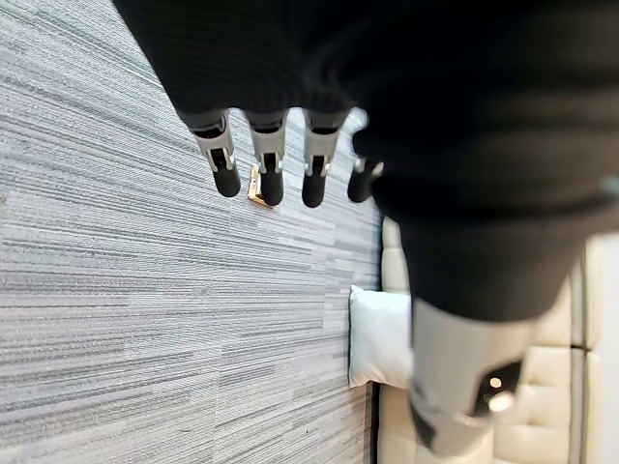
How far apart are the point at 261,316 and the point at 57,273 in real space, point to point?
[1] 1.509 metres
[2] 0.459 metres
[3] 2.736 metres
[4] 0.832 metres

2

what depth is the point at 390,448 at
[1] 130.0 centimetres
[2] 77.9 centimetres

1

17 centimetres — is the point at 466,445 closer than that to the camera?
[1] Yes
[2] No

1

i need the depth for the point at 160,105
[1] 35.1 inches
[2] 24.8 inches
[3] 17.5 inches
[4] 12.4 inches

2

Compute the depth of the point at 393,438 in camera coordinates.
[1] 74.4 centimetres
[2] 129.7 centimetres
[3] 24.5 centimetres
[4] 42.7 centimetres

2

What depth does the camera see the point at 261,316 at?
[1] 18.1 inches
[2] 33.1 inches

2

